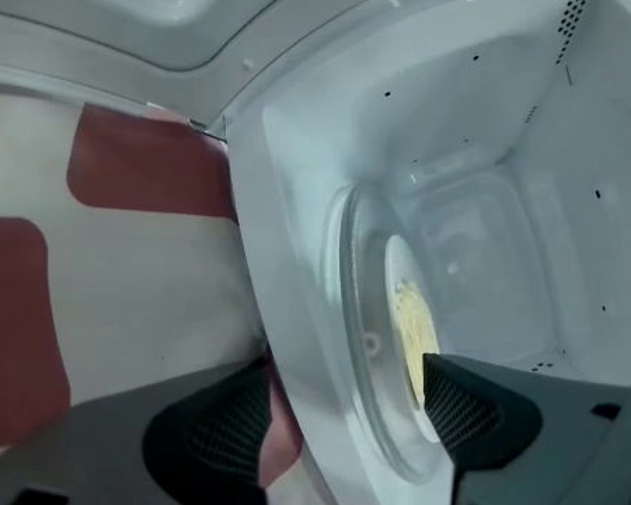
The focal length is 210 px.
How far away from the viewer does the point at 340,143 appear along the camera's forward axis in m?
0.135

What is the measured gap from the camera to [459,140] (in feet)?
0.602

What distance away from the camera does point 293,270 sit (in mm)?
80

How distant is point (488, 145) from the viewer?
18.2 cm

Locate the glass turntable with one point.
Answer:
(359, 312)

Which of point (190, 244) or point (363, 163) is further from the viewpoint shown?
point (363, 163)

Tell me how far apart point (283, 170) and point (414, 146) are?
162 millimetres

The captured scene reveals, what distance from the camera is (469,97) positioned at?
0.379 ft

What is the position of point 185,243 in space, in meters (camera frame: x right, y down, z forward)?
(-0.060, -0.004, 0.092)

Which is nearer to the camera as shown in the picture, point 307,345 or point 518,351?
point 307,345

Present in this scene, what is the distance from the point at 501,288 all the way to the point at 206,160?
0.345 m

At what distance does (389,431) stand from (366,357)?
0.131 feet

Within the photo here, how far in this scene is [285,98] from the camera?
0.285ft

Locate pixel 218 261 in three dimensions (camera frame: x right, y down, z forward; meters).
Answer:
(-0.048, 0.004, 0.103)

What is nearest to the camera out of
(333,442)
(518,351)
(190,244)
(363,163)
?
(333,442)

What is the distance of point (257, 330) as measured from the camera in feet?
0.355

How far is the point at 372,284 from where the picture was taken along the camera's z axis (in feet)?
0.372

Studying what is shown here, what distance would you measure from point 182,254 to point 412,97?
162 millimetres
